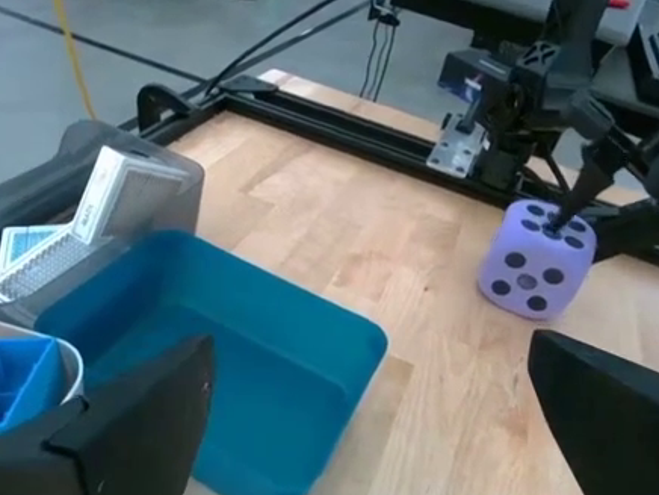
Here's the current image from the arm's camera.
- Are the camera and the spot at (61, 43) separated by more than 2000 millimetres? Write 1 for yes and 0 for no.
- 1
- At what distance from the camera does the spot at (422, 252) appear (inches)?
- I'd say 20 inches.
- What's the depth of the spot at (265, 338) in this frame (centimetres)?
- 37 centimetres, roughly.
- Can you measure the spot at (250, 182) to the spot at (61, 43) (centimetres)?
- Looks like 292 centimetres.
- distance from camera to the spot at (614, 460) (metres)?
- I'd say 0.08 metres.
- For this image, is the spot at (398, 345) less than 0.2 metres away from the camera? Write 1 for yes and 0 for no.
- 0
